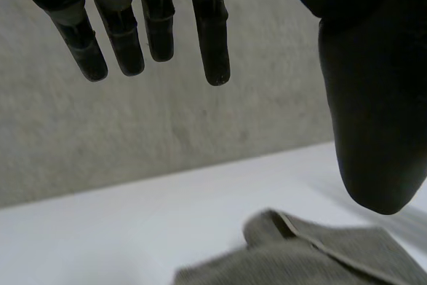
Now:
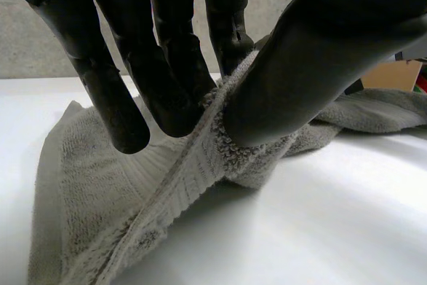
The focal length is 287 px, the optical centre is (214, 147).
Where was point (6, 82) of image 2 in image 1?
[101, 194]
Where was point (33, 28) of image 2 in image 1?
[121, 143]
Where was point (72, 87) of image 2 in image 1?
[151, 196]
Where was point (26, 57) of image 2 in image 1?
[116, 168]
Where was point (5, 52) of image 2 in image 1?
[100, 167]
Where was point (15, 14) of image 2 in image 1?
[108, 135]
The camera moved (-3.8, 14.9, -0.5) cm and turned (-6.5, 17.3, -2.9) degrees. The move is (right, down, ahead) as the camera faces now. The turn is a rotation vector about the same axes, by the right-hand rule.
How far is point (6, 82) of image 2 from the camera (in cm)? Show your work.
Same point in image 1: (101, 194)
Lens distortion: small
Corrected for the turn = (101, 194) rotated by (6.5, -17.3, 2.9) degrees = (-16, 157)
Disparity in y = 157 - 82 = 75 px
Pixels from centre = 157 - 147 = 10 px
Depth = (focal length * move down - pixels from centre * move ahead) / disparity = (287 * 14.9 - 10 * (-0.5)) / 75 = (4276.3 - (-5)) / 75 = 4281.3 / 75 = 57.1 cm
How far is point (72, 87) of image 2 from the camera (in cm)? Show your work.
Same point in image 1: (151, 196)
Lens distortion: small
Corrected for the turn = (151, 196) rotated by (6.5, -17.3, 2.9) degrees = (50, 161)
Disparity in y = 161 - 87 = 74 px
Pixels from centre = 161 - 147 = 14 px
Depth = (focal length * move down - pixels from centre * move ahead) / disparity = (287 * 14.9 - 14 * (-0.5)) / 74 = (4276.3 - (-7)) / 74 = 4283.3 / 74 = 57.9 cm
